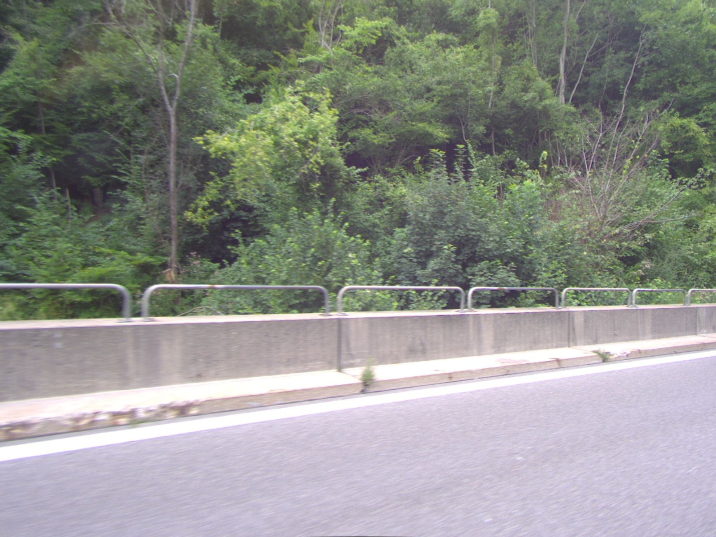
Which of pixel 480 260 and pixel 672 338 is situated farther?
pixel 480 260

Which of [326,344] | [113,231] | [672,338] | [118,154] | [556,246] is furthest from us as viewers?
[118,154]

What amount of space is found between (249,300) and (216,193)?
494 cm

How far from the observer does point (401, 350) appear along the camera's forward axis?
6608 mm

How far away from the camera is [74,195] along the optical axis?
22912mm

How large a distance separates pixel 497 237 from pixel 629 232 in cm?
770

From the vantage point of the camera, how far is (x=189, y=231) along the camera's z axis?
51.2 ft

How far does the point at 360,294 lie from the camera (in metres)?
9.81

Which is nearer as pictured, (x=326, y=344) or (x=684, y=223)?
(x=326, y=344)

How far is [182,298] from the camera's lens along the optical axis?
14694mm

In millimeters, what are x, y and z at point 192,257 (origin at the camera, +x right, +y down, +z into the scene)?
(-5466, -360, 14666)

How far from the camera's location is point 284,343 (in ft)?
18.6

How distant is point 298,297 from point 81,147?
1574 centimetres

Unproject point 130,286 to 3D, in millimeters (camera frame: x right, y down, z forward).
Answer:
(-7060, 538, 13781)

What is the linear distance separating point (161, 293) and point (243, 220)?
477 cm

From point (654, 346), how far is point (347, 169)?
366 inches

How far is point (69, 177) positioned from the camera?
24.4m

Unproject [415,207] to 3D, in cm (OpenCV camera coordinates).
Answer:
(175, -179, 1346)

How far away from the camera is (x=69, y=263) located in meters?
15.8

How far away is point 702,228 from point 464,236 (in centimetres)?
1427

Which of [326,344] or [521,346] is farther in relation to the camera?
[521,346]

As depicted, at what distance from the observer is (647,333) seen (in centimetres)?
999

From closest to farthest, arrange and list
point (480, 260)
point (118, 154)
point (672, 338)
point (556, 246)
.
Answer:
point (672, 338), point (480, 260), point (556, 246), point (118, 154)
